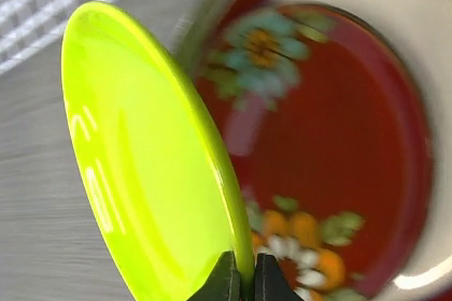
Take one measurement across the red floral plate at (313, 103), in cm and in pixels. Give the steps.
Real size ≈ 14.4 cm
Opposite edges: (277, 5), (379, 289)
Size in the image = √((379 − 277)² + (289 − 5)²) = 302 px
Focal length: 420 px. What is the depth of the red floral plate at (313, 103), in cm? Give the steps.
Depth = focal length × real size ÷ size in the image = 420 × 14.4 ÷ 302 = 20.0 cm
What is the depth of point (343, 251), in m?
0.211
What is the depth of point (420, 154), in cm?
17.8
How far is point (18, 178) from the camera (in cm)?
42.5
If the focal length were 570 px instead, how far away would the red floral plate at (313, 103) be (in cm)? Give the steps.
Depth = focal length × real size ÷ size in the image = 570 × 14.4 ÷ 302 = 27.2 cm
